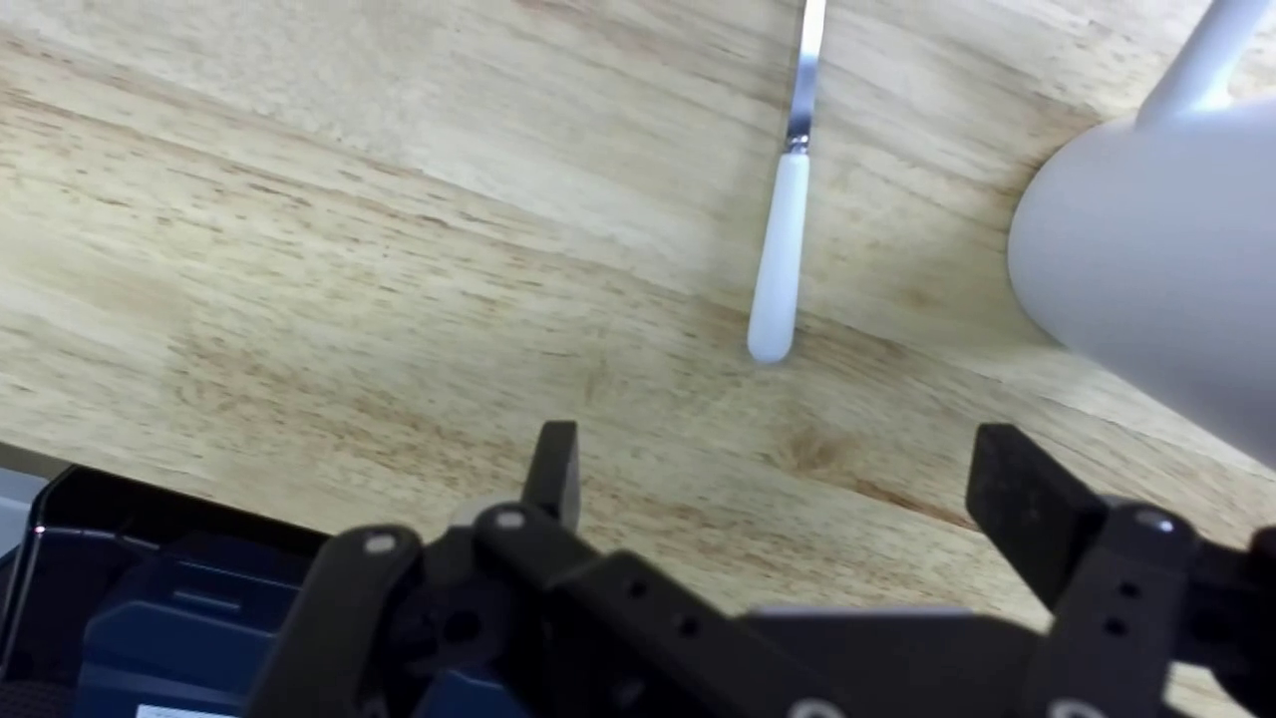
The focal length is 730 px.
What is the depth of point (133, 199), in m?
0.204
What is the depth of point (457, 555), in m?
0.113
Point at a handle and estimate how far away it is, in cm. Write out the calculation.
Position in the image: (773, 317)
Endpoints: (766, 362), (796, 152)
Size in the image = √((796 - 766)² + (362 - 152)²) = 212 px
Physical size ≈ 6.1 cm
Depth = focal length · physical size / size in the image = 730 · 6.1 / 212 = 21.0 cm
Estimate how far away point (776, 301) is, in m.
0.215
